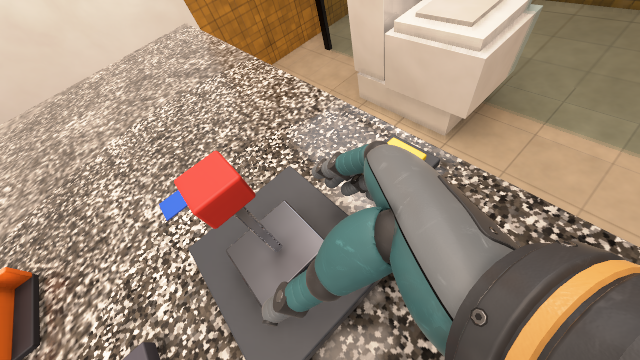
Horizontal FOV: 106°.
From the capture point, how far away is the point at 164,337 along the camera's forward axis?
23.0 cm

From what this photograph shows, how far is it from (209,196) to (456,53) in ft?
3.873

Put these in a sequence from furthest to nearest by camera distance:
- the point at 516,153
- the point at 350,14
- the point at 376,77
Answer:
the point at 376,77, the point at 350,14, the point at 516,153

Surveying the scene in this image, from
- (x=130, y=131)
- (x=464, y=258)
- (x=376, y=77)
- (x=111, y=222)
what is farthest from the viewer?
(x=376, y=77)

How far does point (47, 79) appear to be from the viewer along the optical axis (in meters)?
1.380

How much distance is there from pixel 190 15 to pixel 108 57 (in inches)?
22.80

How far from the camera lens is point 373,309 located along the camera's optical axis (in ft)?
0.673

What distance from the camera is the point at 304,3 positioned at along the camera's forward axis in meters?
2.123

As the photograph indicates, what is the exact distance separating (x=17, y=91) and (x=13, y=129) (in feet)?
4.107

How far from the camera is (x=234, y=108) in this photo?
423 millimetres

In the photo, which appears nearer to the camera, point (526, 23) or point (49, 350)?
point (49, 350)

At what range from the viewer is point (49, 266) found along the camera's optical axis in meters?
0.311

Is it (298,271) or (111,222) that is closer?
(298,271)

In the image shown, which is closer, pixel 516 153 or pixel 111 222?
pixel 111 222

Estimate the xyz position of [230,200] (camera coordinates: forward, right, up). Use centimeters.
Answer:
(12.2, -4.5, -1.0)

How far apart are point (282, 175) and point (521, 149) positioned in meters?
1.392

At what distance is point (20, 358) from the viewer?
0.805ft

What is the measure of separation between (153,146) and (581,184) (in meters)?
1.547

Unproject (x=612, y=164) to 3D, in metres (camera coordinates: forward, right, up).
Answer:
(1.063, 1.283, 0.068)

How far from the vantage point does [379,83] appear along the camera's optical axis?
146.0cm

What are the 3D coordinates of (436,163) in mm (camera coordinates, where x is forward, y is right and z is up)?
(259, 124, 18)

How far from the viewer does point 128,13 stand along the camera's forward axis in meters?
1.452

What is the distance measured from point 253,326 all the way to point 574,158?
1.546 meters
